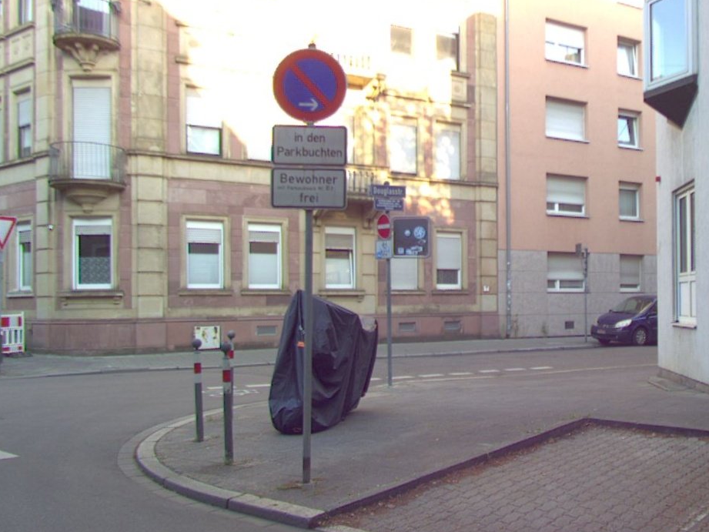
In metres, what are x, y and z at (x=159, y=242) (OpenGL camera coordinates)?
(-5.00, 0.59, -21.14)

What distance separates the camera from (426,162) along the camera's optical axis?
24.8m

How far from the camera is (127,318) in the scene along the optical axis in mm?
20820

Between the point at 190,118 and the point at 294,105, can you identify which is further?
the point at 190,118

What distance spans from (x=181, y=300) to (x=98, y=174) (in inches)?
148

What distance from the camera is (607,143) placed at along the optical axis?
91.7ft

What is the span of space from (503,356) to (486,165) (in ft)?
24.0

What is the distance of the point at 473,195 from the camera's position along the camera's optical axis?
25526 millimetres

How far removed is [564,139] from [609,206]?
9.88 feet

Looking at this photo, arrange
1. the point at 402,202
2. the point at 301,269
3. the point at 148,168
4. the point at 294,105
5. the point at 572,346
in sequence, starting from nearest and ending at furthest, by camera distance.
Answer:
the point at 294,105 < the point at 402,202 < the point at 148,168 < the point at 301,269 < the point at 572,346

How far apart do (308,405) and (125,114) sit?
48.7 ft

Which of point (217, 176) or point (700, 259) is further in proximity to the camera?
point (217, 176)

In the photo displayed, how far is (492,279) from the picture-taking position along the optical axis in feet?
83.6

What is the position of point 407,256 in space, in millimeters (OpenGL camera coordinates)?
(909, 150, -12771)

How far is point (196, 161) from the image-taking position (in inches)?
853

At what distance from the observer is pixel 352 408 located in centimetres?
927

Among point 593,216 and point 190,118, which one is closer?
point 190,118

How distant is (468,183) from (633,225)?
765 centimetres

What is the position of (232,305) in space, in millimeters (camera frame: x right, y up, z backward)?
(-3271, -1070, -22022)

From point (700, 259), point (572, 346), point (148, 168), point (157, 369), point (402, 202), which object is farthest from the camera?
point (572, 346)

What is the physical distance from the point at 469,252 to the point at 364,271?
13.1 ft

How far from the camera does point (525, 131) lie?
26.4 meters

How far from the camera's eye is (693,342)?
10.7 meters
